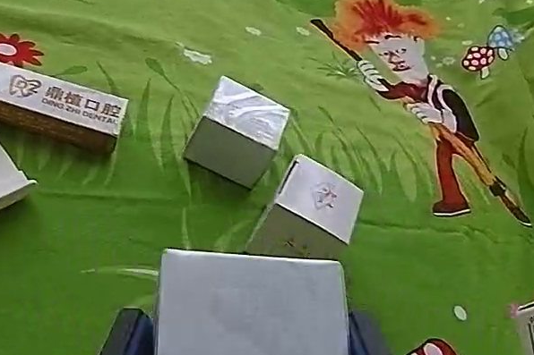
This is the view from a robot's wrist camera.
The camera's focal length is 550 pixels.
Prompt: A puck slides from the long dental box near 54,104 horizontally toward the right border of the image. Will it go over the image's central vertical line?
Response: yes

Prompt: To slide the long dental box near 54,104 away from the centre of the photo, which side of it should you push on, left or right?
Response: right

